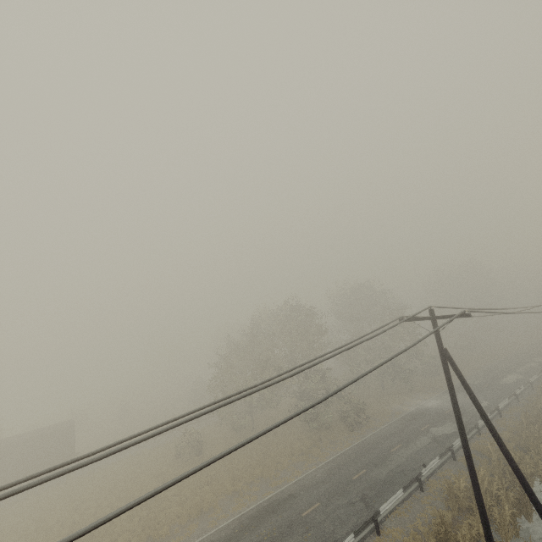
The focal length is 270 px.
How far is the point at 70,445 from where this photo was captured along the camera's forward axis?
30172mm

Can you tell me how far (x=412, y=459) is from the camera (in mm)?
21875

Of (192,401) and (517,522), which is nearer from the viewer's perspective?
(517,522)

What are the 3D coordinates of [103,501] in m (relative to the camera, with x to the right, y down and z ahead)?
(-14.19, 19.57, 22.98)

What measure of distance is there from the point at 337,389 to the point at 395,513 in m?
17.8

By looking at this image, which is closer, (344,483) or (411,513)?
(411,513)

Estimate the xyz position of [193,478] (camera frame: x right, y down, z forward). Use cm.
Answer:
(-706, 1894, 2469)

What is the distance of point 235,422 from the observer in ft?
106

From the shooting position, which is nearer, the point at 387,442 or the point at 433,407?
the point at 387,442

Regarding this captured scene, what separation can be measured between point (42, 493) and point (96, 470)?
4.56 meters

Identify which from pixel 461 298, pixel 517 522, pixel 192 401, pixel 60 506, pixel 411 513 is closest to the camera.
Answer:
pixel 517 522

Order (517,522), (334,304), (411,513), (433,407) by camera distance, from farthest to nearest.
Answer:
(334,304)
(433,407)
(411,513)
(517,522)
